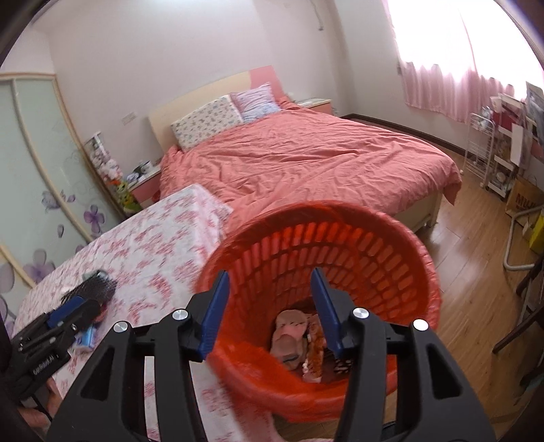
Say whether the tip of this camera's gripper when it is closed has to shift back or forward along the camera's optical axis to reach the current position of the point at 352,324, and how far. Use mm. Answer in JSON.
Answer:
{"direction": "back", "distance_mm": 58}

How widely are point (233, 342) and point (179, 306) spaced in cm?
8.2

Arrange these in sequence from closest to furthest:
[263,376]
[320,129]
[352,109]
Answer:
[263,376] < [320,129] < [352,109]

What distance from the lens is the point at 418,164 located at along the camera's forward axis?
2.320ft

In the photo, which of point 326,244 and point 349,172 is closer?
point 326,244

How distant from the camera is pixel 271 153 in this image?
1.185 meters

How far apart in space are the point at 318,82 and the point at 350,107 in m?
0.672

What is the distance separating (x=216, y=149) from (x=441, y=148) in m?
2.232

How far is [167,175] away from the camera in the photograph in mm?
1437

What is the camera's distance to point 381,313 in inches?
11.00

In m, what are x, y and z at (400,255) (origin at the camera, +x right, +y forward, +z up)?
(0.167, 0.234, -0.043)

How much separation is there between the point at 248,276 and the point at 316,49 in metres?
2.917

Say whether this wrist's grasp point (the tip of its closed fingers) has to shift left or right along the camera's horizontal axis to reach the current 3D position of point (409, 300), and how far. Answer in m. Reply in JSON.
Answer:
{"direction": "right", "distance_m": 0.166}

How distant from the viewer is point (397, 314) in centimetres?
22.4

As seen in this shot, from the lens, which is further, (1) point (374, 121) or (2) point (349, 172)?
(1) point (374, 121)

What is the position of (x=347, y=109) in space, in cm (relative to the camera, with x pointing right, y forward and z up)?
(111.6, 261.6, 165.0)

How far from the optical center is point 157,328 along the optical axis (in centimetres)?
6.3

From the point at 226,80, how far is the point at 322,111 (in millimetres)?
1108

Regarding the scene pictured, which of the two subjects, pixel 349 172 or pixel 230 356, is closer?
pixel 230 356

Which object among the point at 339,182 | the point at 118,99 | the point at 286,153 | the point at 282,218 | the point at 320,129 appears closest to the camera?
the point at 282,218

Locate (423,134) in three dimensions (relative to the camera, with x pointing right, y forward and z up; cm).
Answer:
(172.4, 175.7, 99.4)

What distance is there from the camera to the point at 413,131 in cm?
187.3

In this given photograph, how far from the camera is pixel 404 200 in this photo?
64.5 centimetres

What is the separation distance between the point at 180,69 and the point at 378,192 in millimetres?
2223

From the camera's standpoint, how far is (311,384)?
0.130 meters

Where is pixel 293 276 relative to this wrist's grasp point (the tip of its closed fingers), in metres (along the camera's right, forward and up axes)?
(0.041, 0.248, -0.063)

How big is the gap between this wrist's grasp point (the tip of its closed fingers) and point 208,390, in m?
0.132
